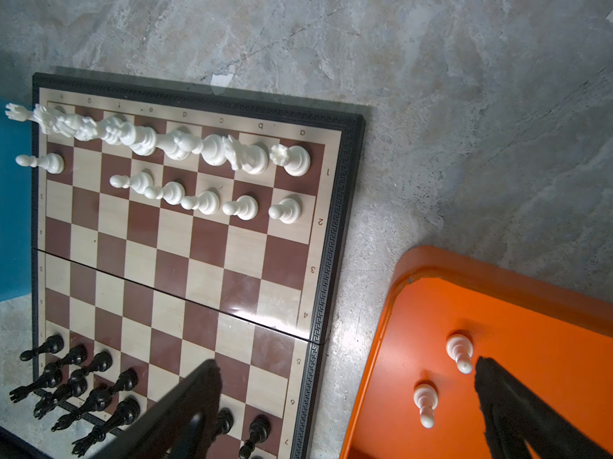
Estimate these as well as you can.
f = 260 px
**Question:** Is nudging the white pawn near (242, 207) to the left in the camera frame the way to close the gap between it and the gripper?
**Answer:** No.

**Question:** Suppose a half-photo thumbnail must exclude the part of the board near (163, 284). Which half, left or right, should it show?
**Answer:** Right.

